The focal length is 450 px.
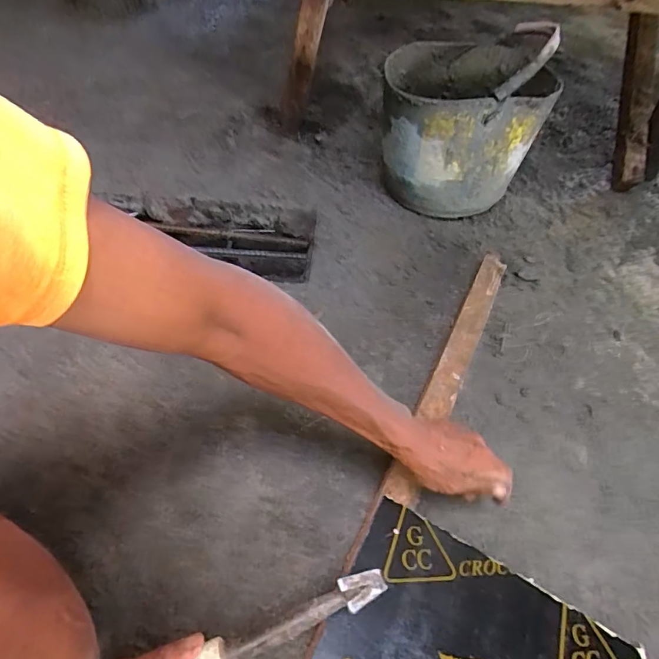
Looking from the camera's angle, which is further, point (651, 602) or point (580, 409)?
point (580, 409)

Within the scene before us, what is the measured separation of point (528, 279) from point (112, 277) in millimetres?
757

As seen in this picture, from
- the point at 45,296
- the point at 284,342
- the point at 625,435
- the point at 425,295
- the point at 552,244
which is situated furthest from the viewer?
the point at 552,244

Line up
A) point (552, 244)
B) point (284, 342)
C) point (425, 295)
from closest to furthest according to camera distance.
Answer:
point (284, 342), point (425, 295), point (552, 244)

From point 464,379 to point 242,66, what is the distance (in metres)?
1.039

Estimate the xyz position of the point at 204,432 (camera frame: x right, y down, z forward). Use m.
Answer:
(-0.169, 0.139, 0.613)

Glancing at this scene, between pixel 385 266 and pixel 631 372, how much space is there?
1.449ft

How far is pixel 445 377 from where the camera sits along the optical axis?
24.93 inches

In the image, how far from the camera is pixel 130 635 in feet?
1.532

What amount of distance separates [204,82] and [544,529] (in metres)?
1.275

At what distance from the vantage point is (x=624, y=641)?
19.21 inches

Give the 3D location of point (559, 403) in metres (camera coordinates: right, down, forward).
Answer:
(0.344, 0.112, 0.681)

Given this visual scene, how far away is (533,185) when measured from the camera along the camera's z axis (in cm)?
101.9

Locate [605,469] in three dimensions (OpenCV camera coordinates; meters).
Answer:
(0.375, 0.190, 0.617)

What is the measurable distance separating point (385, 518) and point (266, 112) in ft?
3.256

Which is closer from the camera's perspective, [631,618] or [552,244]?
[631,618]

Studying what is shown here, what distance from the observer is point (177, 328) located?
0.965ft

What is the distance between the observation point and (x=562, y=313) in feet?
2.600

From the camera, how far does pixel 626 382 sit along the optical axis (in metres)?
0.710

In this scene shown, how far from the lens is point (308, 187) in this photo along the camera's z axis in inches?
37.26

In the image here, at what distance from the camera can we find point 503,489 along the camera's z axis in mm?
488

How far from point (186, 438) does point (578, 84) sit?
1466 mm

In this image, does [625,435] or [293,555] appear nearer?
[293,555]
